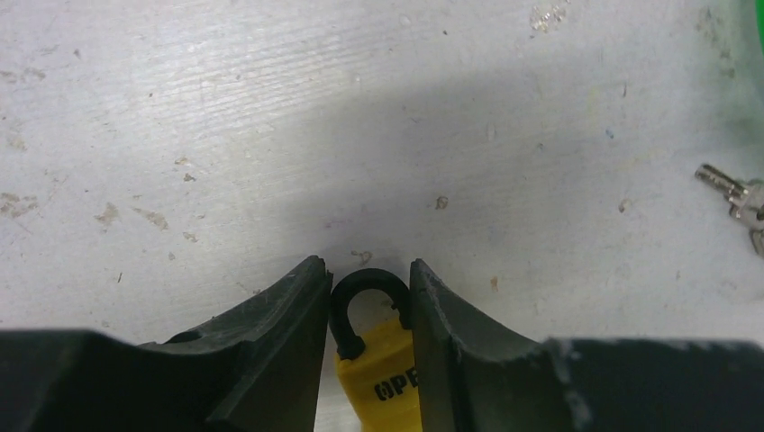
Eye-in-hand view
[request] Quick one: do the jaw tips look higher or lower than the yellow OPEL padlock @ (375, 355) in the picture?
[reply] higher
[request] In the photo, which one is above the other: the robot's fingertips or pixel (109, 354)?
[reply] the robot's fingertips
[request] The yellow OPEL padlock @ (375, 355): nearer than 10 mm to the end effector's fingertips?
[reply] no
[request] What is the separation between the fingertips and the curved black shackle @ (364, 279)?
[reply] roughly 0.3 in
